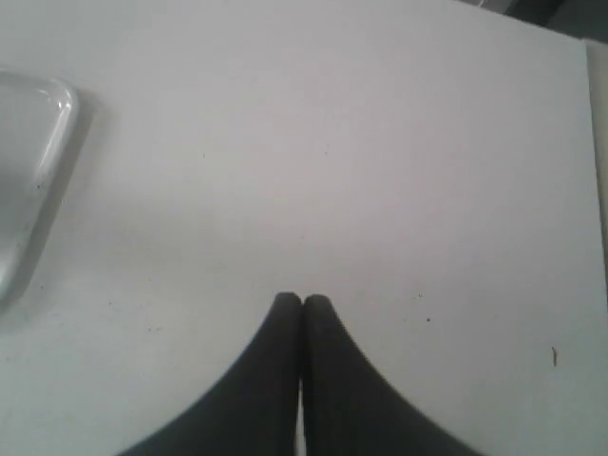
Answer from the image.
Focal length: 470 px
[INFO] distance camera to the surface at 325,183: 393 mm
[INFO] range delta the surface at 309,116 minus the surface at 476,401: 72 mm
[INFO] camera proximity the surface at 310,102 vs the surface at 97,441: The surface at 97,441
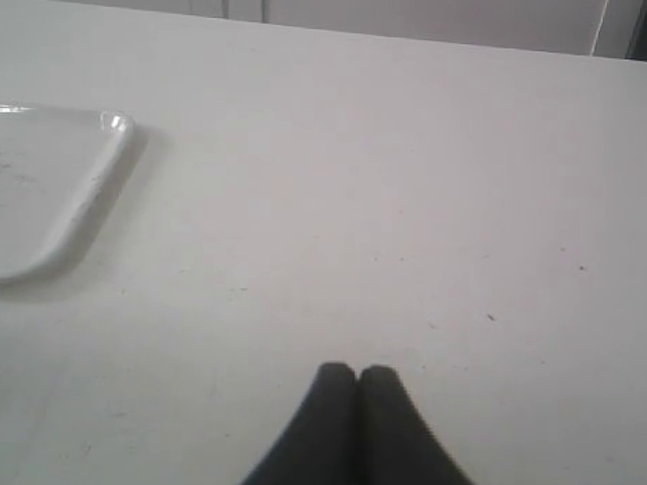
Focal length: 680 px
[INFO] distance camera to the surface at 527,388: 325 mm
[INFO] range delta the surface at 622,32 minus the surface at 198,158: 584 mm
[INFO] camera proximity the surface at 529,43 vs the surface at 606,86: The surface at 606,86
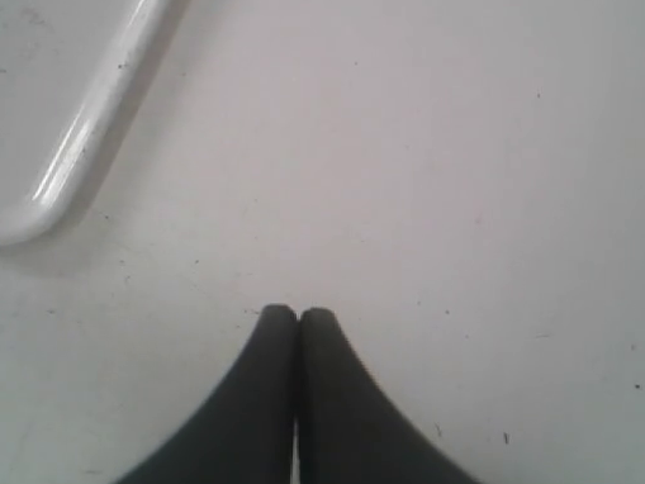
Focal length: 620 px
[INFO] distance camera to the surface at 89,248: 283 mm
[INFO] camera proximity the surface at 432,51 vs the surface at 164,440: The surface at 164,440
